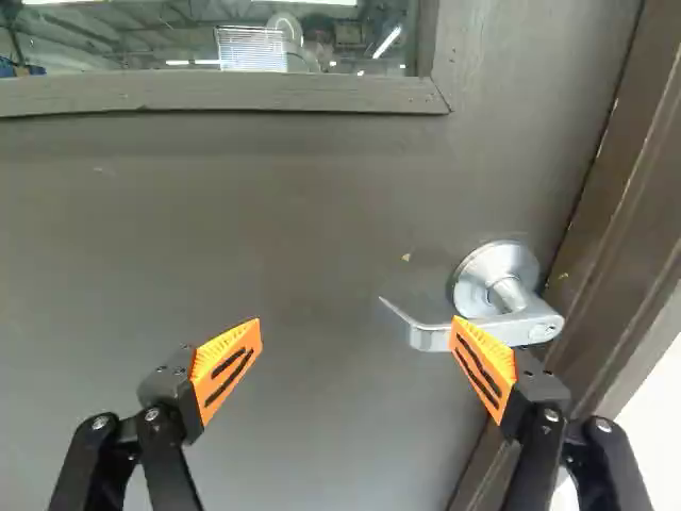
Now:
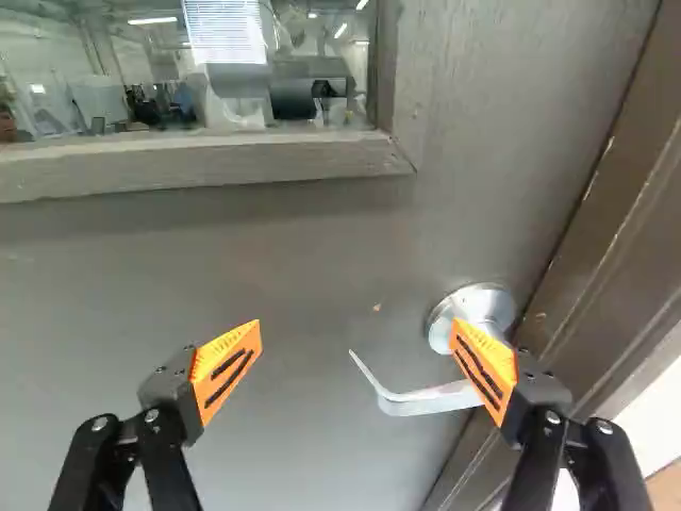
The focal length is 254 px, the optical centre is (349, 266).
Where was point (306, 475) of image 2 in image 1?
[318, 466]
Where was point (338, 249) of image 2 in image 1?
[376, 189]
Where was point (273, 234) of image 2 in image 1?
[320, 167]
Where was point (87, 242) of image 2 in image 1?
[158, 160]
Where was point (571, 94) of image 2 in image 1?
[580, 56]
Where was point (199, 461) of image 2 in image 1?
[212, 433]
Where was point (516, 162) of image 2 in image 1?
[536, 114]
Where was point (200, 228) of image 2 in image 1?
[258, 155]
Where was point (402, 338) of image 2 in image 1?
[428, 296]
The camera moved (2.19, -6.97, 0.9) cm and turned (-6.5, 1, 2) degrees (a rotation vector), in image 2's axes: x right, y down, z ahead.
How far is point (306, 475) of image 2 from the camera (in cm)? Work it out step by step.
Match in image 1: (318, 466)
Lens distortion: small
With the camera's turn undone = (318, 466) rotated by (6.5, -1, -2) degrees = (322, 424)
Parallax in y = 424 − 475 = -51 px
Pixels from centre = 424 − 266 = 158 px
Depth = (focal length × move down − pixels from centre × move ahead) / parallax = (254 × (-6.97) − 158 × 0.9) / (-51) = (-1770.38 − 142.2) / (-51) = -1912.58 / (-51) = 37.5 cm
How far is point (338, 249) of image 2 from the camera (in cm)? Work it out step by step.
Match in image 1: (376, 189)
Lens distortion: small
With the camera's turn undone = (376, 189) rotated by (6.5, -1, -2) degrees = (369, 156)
Parallax in y = 156 − 249 = -93 px
Pixels from centre = 156 − 266 = -110 px
Depth = (focal length × move down − pixels from centre × move ahead) / parallax = (254 × (-6.97) − (-110) × 0.9) / (-93) = (-1770.38 − (-99)) / (-93) = -1671.38 / (-93) = 18.0 cm
